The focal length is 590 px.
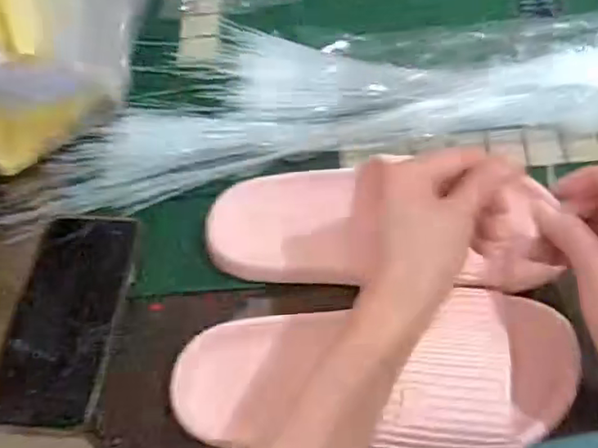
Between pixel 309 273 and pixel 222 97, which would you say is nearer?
pixel 309 273

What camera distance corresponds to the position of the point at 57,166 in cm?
51.0

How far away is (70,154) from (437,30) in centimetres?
34.9

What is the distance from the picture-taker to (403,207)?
1.091 feet

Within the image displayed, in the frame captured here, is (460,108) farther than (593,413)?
Yes

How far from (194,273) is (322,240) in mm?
101

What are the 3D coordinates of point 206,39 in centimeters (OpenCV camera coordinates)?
(-8.6, -17.8, 57.5)

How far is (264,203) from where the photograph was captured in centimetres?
45.5

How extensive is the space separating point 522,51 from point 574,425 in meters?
0.305

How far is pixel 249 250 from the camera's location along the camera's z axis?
448 mm

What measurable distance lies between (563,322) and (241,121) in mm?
313

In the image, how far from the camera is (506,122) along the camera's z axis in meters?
0.467

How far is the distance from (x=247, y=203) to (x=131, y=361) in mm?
137

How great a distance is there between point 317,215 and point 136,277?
0.143 m

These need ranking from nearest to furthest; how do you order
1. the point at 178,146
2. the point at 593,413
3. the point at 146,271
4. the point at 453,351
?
the point at 453,351, the point at 593,413, the point at 146,271, the point at 178,146

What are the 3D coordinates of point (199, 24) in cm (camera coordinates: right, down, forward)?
(-9.5, -19.5, 58.4)

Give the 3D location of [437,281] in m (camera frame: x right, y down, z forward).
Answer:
(0.075, 0.030, 0.311)

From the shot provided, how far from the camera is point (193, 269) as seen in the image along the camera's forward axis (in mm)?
465

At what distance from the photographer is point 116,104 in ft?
1.735

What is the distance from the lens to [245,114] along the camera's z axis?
20.97 inches

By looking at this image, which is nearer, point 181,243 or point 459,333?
point 459,333

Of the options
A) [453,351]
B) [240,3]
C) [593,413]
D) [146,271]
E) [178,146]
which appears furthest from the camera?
[240,3]

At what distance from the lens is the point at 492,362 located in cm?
35.4
